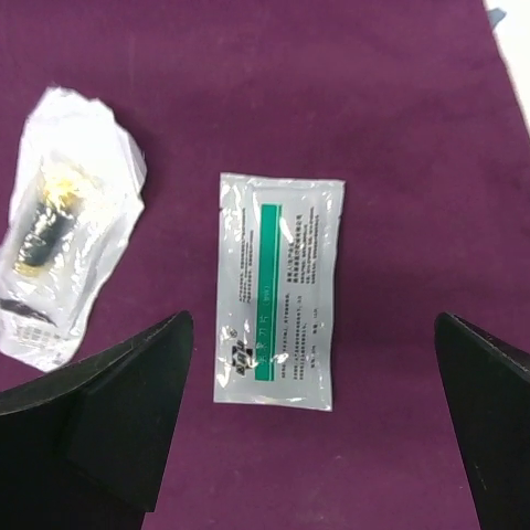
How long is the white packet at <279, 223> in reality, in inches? 3.6 in
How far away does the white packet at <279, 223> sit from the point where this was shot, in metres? 0.167 m
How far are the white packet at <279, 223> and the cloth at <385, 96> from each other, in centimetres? 6.1 cm
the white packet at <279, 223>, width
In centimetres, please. 4.6 cm
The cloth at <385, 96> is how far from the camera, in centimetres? 15.7 cm
